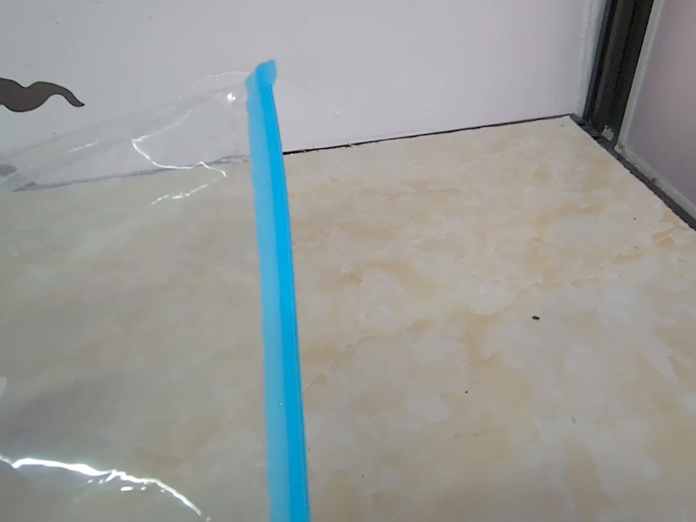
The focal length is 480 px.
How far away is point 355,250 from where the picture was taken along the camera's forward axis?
0.321m

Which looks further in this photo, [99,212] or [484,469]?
[99,212]

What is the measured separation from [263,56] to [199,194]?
0.136 metres

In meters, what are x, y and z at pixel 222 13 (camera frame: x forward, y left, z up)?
(0.427, 0.102, 0.194)

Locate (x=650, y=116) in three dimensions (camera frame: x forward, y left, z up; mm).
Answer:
(425, -285, 127)

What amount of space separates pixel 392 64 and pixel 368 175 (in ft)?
0.413

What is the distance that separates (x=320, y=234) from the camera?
1.110 feet

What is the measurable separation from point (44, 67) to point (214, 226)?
0.699 ft

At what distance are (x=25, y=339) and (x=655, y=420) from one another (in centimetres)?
33.4

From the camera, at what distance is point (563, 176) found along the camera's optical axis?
36.1 centimetres

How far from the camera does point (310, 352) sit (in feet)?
0.844

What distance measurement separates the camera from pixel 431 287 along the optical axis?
283 millimetres

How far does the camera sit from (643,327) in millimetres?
239

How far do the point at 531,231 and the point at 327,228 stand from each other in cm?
14.1

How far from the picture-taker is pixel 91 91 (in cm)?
44.9

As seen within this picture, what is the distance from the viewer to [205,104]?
18.14 inches

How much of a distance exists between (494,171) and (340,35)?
0.603 feet

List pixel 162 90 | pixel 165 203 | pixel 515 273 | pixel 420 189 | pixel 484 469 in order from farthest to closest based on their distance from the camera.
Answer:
1. pixel 162 90
2. pixel 165 203
3. pixel 420 189
4. pixel 515 273
5. pixel 484 469

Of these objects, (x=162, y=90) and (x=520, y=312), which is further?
(x=162, y=90)

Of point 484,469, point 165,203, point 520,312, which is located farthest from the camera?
point 165,203

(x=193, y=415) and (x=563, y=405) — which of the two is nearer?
(x=563, y=405)

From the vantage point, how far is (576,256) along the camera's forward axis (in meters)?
0.288

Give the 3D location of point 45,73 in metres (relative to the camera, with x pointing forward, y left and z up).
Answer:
(0.439, 0.248, 0.145)
